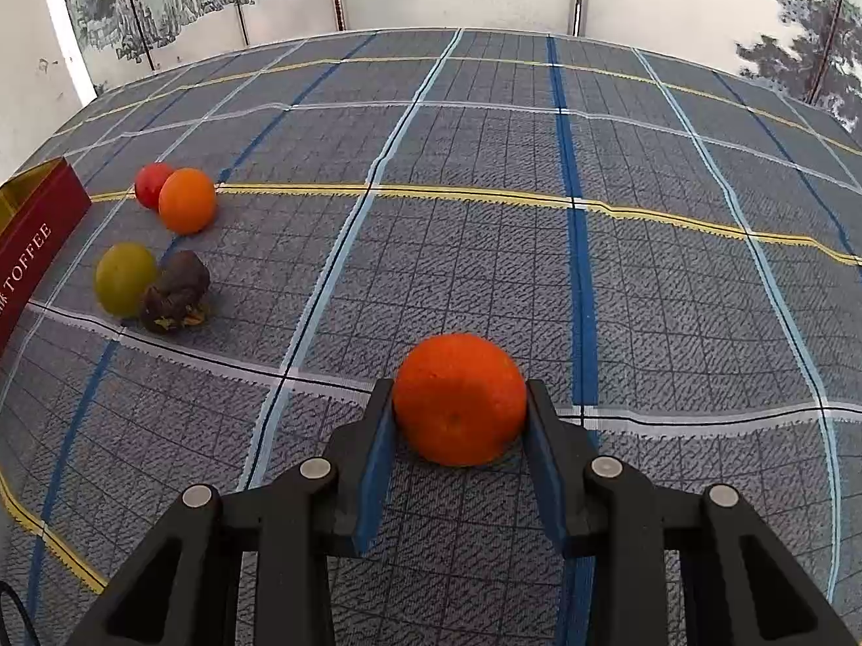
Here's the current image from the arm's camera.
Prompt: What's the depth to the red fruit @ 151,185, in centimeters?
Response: About 19.2 cm.

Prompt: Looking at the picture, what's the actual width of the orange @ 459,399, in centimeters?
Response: About 3.6 cm.

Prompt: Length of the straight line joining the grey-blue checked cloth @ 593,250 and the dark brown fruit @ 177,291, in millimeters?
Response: roughly 175 mm

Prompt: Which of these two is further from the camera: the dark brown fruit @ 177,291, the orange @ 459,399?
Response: The dark brown fruit is deeper.

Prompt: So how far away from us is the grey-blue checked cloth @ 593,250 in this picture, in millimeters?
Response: The camera is 170 mm from the grey-blue checked cloth @ 593,250.

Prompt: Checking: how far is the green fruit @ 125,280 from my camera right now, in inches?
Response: I'd estimate 5.3 in.

